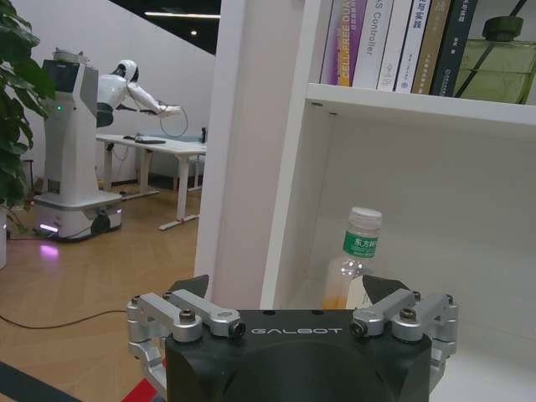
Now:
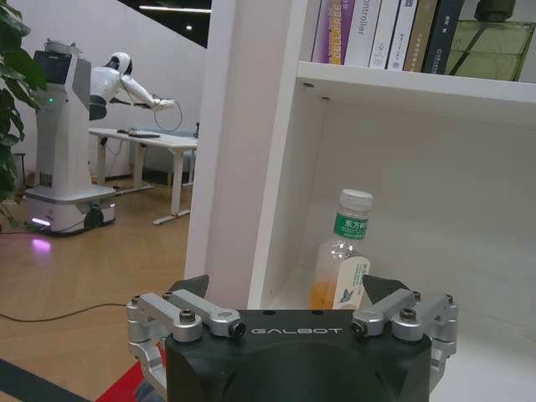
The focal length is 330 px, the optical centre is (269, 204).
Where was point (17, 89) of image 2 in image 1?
[26, 98]
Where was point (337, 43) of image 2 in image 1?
[346, 63]
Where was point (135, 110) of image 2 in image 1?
[141, 116]
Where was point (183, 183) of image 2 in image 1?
[189, 188]
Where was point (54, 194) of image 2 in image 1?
[62, 201]
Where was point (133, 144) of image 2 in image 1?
[139, 150]
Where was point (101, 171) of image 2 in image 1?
[108, 176]
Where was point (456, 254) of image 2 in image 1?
[465, 267]
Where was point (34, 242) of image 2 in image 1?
[42, 248]
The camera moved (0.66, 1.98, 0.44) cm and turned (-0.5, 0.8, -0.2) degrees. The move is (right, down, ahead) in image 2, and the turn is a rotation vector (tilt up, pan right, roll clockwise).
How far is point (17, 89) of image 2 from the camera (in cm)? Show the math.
Match in image 1: (26, 98)
Lens distortion: small
Corrected for the turn = (26, 98) rotated by (0.5, -0.8, 0.2) degrees = (18, 93)
Parallax in y = 93 - 89 = 4 px, too small to triangulate
Depth ≈ 192.7 cm
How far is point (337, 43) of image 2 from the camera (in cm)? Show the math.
Match in image 1: (346, 63)
Lens distortion: small
Corrected for the turn = (346, 63) rotated by (0.5, -0.8, 0.2) degrees = (342, 60)
Parallax in y = 60 - 43 = 17 px
Pixels from centre = 60 - 204 = -144 px
Depth = (focal length * move down - pixels from centre * move ahead) / parallax = (330 * 1.98 - (-144) * 0.44) / 17 = (653.4 - (-63.36)) / 17 = 716.76 / 17 = 42.2 cm
